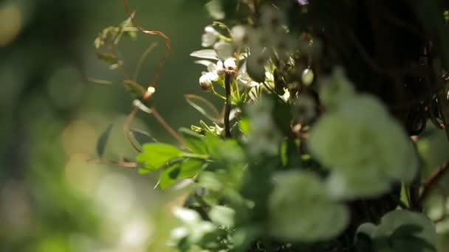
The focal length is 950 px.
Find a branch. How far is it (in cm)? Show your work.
Pixel: (433, 181)
Opposite edges: (419, 203), (448, 161)
Span in pixels = √((448 - 419)² + (203 - 161)²) = 51 px
True span ≈ 3.0 cm
Distance = focal length × true span / span in pixels = 950 × 3.0 / 51 = 55.9 cm
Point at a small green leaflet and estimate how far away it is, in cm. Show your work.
Pixel: (157, 155)
Opposite edges: (137, 159), (180, 150)
Span in pixels = √((180 - 137)² + (159 - 150)²) = 44 px
True span ≈ 2.3 cm
Distance = focal length × true span / span in pixels = 950 × 2.3 / 44 = 49.7 cm
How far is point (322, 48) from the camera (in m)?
0.471
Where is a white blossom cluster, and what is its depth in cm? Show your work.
Pixel: (360, 143)
Opposite edges: (325, 82), (387, 190)
Span in pixels = √((387 - 325)² + (190 - 82)²) = 125 px
True span ≈ 5.6 cm
Distance = focal length × true span / span in pixels = 950 × 5.6 / 125 = 42.6 cm
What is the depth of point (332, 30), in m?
0.469
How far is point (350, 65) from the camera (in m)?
0.476
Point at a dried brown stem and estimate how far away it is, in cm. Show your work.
Pixel: (166, 126)
Opposite edges: (151, 109), (183, 144)
Span in pixels = √((183 - 151)² + (144 - 109)²) = 47 px
True span ≈ 2.8 cm
Distance = focal length × true span / span in pixels = 950 × 2.8 / 47 = 56.6 cm
